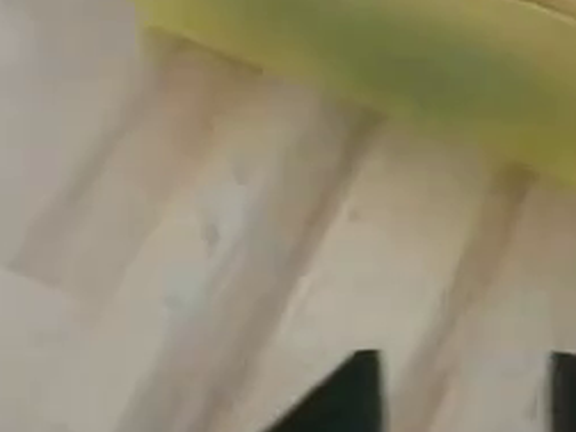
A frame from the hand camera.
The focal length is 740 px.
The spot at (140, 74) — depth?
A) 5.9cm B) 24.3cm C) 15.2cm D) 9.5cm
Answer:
B
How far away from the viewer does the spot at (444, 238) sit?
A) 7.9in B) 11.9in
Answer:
A
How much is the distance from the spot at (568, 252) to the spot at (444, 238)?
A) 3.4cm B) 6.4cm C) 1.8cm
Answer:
A
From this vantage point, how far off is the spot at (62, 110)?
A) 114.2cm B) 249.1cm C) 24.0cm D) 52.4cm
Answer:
C
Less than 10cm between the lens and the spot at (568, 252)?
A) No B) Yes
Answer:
A
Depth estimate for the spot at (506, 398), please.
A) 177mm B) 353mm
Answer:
A
